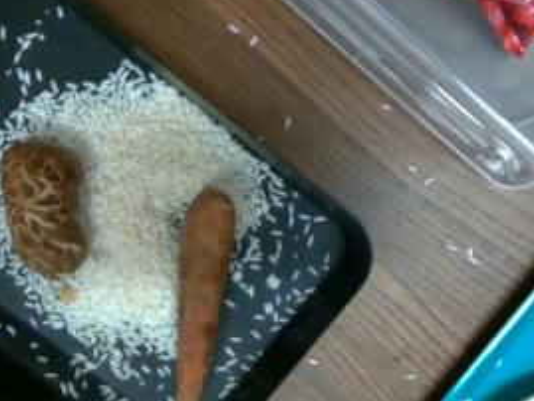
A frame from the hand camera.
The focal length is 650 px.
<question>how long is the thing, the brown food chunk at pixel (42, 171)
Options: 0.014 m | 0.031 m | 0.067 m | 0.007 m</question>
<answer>0.067 m</answer>
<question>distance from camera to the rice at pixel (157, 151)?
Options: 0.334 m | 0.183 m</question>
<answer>0.334 m</answer>
